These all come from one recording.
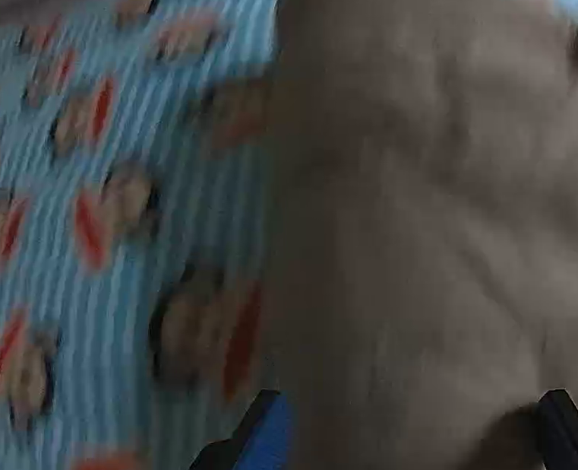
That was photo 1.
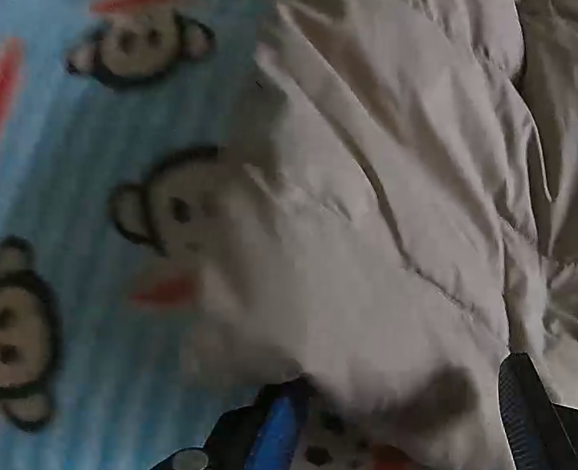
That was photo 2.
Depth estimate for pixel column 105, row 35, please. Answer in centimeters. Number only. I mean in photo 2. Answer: 22.8
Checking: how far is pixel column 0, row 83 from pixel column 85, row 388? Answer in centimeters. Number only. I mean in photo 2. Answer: 15.3
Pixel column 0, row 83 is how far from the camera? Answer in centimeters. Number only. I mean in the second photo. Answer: 21.5
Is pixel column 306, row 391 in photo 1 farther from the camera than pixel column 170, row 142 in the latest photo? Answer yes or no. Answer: No.
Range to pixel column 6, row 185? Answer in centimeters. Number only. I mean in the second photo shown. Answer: 20.2
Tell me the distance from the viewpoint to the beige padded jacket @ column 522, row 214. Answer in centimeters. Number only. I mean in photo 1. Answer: 12.0
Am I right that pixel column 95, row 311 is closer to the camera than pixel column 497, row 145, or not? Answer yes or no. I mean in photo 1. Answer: No.
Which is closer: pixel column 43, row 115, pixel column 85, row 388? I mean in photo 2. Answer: pixel column 85, row 388
